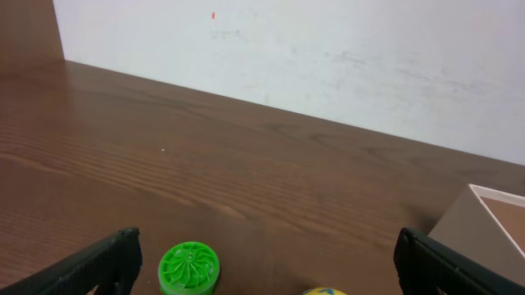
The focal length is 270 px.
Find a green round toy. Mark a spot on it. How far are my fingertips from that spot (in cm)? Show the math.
Where the fingertips would meet: pixel (261, 242), depth ~ 9.5 cm
Green round toy: pixel (189, 265), depth ~ 23.0 cm
Forward = object depth - fingertip depth = 23.0 - 9.5 = 13.5 cm
Right of the fingertips ~ -6.5 cm
Down from the fingertips ~ 6.8 cm
Total distance = sqrt(forward**2 + right**2 + down**2) = sqrt(13.5**2 + (-6.5)**2 + 6.8**2) = 16.5 cm
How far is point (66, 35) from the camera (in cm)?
59.8
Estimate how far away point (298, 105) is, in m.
0.61
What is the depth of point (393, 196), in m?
0.42
